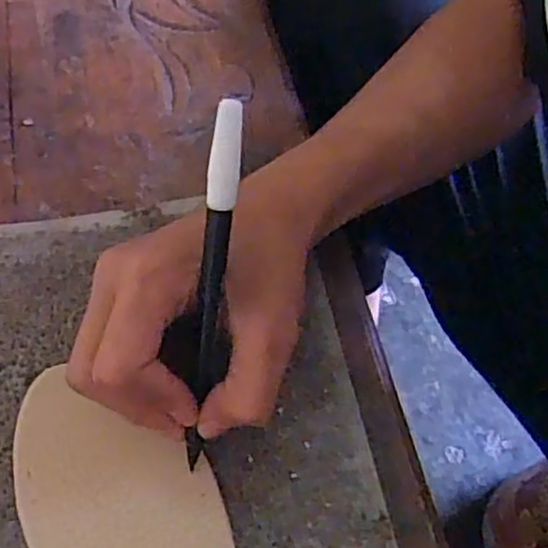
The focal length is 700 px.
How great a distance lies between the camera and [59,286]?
337mm

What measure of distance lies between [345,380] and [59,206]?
0.600 feet

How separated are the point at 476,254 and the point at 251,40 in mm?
226

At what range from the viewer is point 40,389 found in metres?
0.30

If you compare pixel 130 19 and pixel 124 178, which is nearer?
pixel 124 178

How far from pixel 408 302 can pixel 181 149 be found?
1.638 ft

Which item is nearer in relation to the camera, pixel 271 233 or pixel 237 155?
pixel 237 155

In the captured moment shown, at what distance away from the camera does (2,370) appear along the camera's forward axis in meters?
0.31

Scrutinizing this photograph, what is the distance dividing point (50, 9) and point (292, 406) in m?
0.31

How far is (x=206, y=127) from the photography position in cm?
42.0

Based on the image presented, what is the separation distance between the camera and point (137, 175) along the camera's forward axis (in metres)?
0.39

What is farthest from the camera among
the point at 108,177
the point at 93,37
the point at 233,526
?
the point at 93,37

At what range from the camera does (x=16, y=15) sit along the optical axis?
451 millimetres

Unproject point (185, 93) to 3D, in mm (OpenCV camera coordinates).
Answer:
(-55, -111, 431)

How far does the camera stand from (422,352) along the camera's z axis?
0.82 meters

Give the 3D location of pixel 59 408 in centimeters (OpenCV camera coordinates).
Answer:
(-9.3, 5.8, 29.7)

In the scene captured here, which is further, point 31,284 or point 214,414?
point 31,284

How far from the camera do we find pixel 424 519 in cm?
32.0

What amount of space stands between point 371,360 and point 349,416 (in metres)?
0.05

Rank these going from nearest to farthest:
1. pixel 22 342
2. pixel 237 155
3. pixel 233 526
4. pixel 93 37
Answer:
pixel 237 155 < pixel 233 526 < pixel 22 342 < pixel 93 37

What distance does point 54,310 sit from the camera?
330 millimetres

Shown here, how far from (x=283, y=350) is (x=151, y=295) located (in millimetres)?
54

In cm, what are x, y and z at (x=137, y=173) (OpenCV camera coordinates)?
(-7.8, -5.7, 39.5)
